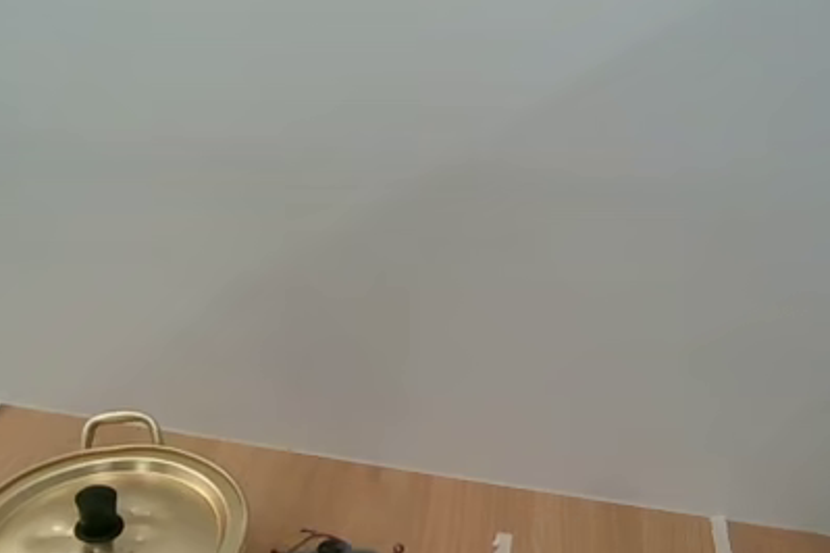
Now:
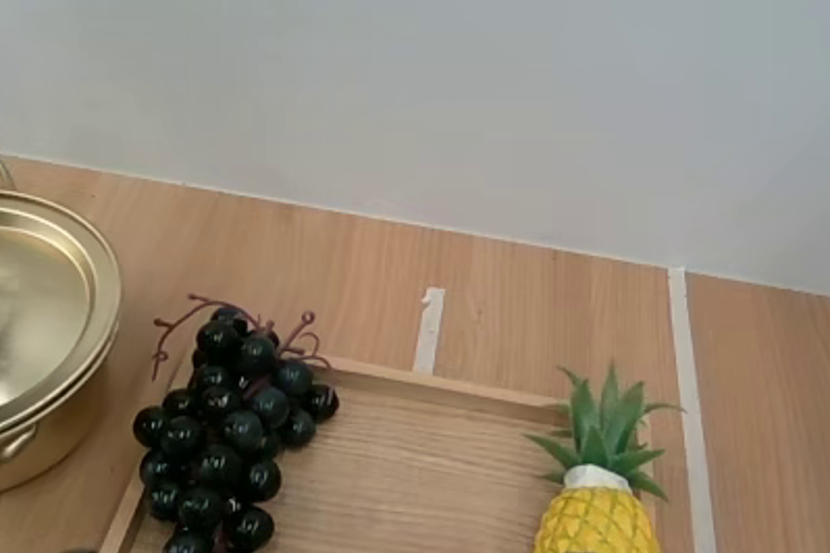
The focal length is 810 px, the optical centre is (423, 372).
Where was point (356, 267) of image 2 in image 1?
[434, 516]
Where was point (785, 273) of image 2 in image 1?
[816, 519]
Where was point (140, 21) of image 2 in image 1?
[270, 322]
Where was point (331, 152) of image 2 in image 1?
[414, 421]
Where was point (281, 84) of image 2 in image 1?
[376, 367]
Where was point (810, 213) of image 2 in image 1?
[828, 463]
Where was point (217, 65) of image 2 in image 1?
[326, 354]
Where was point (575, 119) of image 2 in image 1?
[615, 389]
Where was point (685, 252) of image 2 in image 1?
[723, 502]
